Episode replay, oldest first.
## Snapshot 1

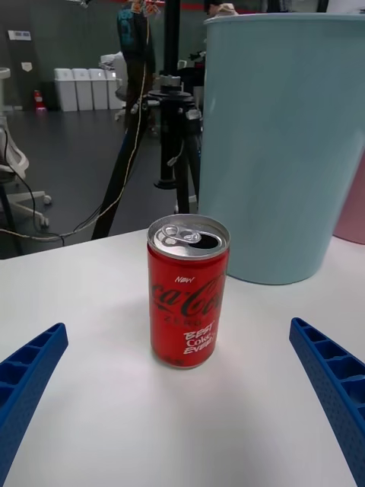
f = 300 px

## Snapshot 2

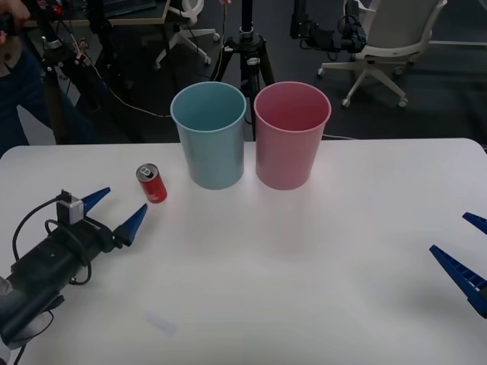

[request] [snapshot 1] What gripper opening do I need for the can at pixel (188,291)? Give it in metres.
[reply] 0.048
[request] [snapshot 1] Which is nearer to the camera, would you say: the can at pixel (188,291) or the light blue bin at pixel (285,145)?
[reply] can
